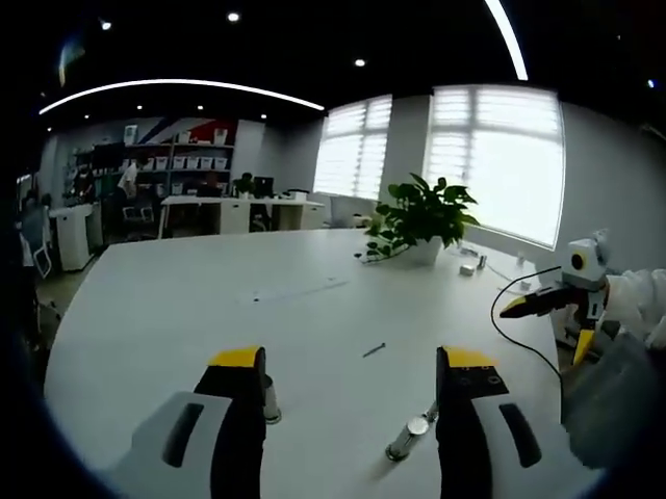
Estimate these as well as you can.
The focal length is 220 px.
Along the camera's viewing axis, the surface at x=503, y=113 is 1.7 meters out.
The surface at x=179, y=121 is at a depth of 3.2 meters.
The estimated depth of the surface at x=181, y=286 from the camera is 0.4 meters.
The scene depth at the surface at x=283, y=181 is 5.0 meters.
The depth of the surface at x=505, y=235 is 1.9 meters.
